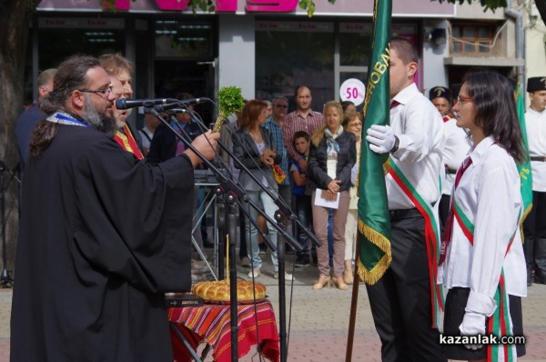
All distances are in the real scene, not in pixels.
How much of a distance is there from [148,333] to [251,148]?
30.7 feet

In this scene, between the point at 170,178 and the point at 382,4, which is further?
the point at 382,4

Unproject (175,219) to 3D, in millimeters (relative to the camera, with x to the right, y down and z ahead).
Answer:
(-465, 184, 6858)

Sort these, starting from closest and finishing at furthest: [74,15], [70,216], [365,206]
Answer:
[70,216] < [365,206] < [74,15]

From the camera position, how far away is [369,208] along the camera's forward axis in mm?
8106

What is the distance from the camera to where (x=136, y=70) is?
83.0ft

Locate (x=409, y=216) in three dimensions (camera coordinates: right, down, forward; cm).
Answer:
(79, 20, 834)

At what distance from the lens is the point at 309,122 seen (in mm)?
18949

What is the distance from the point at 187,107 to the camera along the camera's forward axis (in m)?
6.99

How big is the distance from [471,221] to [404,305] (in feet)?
5.09

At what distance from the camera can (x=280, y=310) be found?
773 cm

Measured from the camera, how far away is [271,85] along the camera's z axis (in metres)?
25.7

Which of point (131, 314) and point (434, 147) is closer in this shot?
point (131, 314)

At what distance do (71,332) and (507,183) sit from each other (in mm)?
2104

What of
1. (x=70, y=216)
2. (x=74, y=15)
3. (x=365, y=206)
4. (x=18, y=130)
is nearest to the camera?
(x=70, y=216)

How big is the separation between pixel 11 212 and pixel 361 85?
9.63m

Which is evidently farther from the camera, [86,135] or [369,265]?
[369,265]

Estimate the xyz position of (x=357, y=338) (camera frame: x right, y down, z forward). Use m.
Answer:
(0.71, 1.33, 12.12)

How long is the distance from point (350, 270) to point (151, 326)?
31.0 feet

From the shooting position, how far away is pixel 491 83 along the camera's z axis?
7.01m

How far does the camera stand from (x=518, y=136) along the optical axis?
6933mm

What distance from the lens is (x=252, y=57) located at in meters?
25.2

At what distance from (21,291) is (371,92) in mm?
2462
